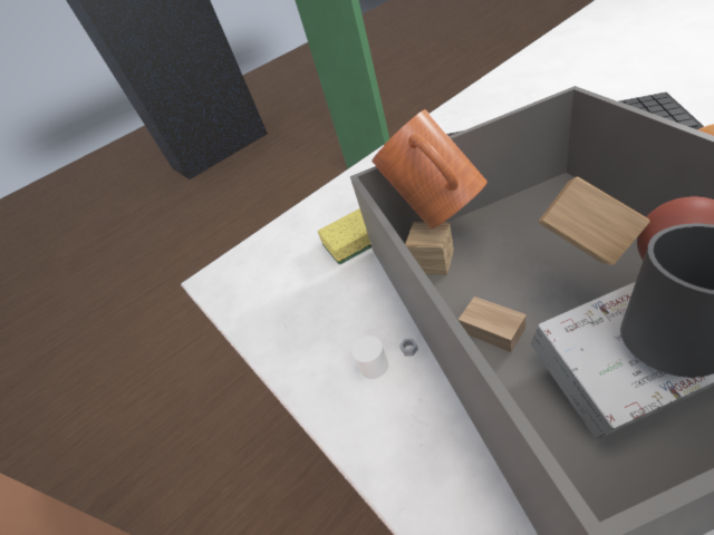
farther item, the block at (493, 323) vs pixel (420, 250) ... pixel (420, 250)
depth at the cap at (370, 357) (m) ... 0.402
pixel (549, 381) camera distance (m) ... 0.367
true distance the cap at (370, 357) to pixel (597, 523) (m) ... 0.234
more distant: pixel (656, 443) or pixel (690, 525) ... pixel (656, 443)
